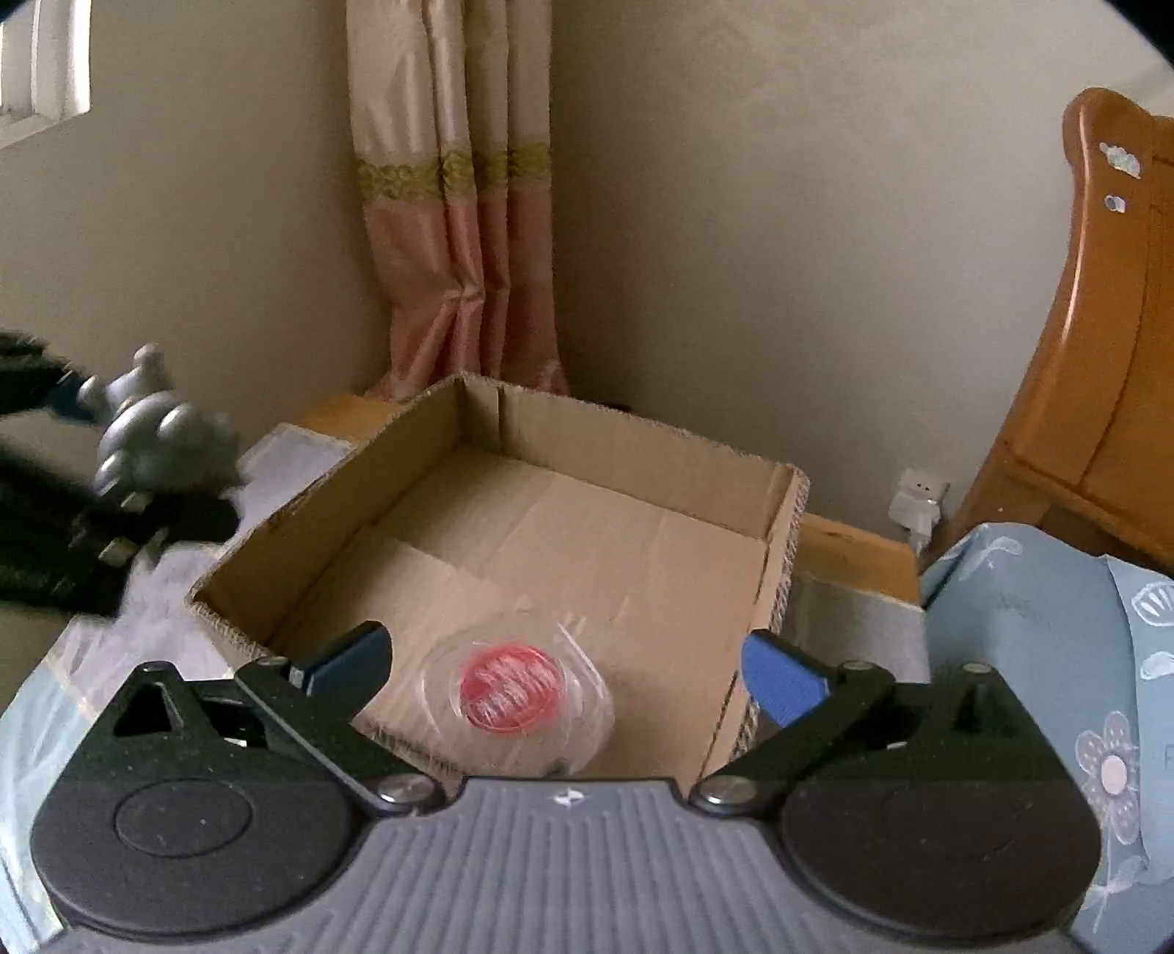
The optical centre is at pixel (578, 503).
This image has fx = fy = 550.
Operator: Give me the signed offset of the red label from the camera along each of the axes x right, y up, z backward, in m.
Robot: (-0.024, -0.077, -0.222)
